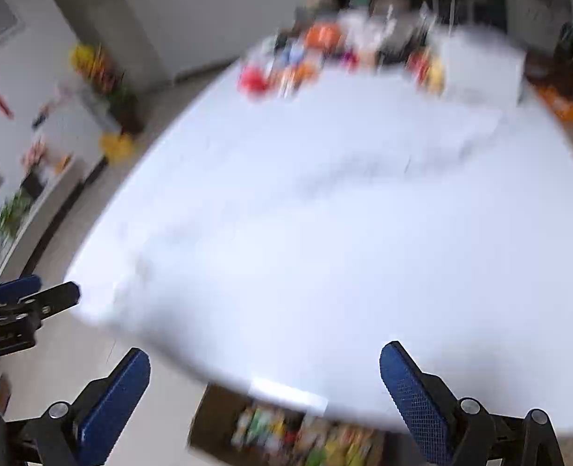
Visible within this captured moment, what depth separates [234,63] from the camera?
3.230 meters

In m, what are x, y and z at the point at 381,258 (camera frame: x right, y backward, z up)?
(0.090, -0.262, -0.022)

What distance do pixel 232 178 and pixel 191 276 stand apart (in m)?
0.158

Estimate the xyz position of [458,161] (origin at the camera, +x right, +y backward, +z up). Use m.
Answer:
(0.222, -0.316, 0.099)

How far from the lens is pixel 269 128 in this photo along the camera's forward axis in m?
0.461

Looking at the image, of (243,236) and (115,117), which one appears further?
(115,117)

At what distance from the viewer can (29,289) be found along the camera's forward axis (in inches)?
7.24

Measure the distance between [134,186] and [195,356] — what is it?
37.0cm

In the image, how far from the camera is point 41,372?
44.23 inches

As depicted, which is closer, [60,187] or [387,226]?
[387,226]

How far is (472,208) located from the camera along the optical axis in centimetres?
26.8

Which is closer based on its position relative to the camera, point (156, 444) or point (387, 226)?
point (387, 226)

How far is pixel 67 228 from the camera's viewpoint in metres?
1.960

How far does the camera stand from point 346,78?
531mm

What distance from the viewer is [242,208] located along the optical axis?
13.87 inches

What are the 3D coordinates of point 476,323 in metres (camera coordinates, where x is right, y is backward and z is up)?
(0.165, -0.197, -0.070)

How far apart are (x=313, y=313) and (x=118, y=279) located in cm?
26.7

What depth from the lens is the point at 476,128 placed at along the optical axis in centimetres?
35.0

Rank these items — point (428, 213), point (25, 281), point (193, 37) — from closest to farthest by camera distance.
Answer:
point (25, 281)
point (428, 213)
point (193, 37)

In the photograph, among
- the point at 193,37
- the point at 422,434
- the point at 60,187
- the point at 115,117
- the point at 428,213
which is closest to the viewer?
the point at 422,434

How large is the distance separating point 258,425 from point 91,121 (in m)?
2.900

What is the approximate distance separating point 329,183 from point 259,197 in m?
0.088

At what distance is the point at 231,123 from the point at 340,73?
268 mm
